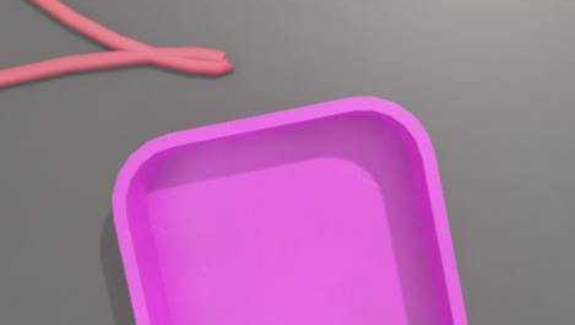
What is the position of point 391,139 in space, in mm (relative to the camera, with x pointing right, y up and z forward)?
(40, 9, 267)

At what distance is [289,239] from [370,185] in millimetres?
37

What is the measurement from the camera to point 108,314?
275mm

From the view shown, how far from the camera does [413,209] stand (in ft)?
0.88

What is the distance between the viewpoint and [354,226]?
268 mm

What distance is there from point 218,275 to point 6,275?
8.2 centimetres

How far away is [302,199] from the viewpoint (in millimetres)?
269

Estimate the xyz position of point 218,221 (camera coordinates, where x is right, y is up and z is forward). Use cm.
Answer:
(-2.6, -2.3, 27.0)

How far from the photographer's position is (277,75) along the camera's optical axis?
0.27 meters

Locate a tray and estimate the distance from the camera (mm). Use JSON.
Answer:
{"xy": [294, 285], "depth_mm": 269}

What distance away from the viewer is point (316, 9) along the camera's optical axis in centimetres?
27.1

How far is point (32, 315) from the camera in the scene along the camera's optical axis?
0.905 ft

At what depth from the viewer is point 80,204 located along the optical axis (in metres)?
0.28
